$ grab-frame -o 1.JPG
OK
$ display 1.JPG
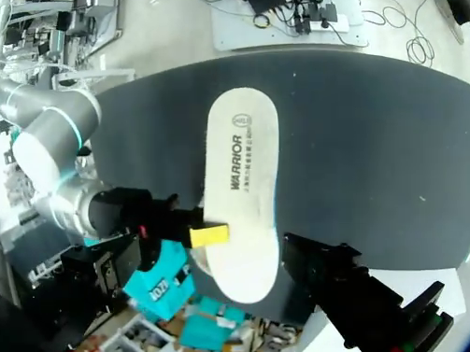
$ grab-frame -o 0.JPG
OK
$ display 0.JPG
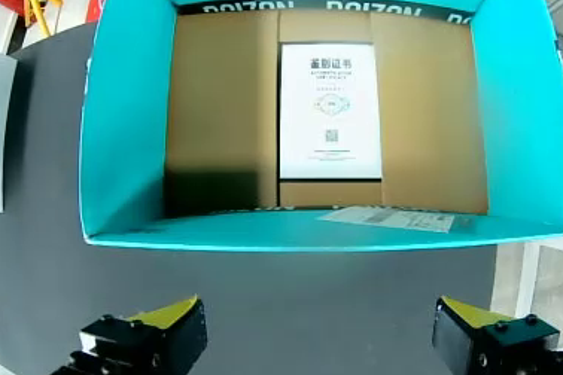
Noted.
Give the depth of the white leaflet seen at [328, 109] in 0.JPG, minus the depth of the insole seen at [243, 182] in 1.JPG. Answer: 165 mm
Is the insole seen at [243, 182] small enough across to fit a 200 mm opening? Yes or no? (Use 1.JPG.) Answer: Yes
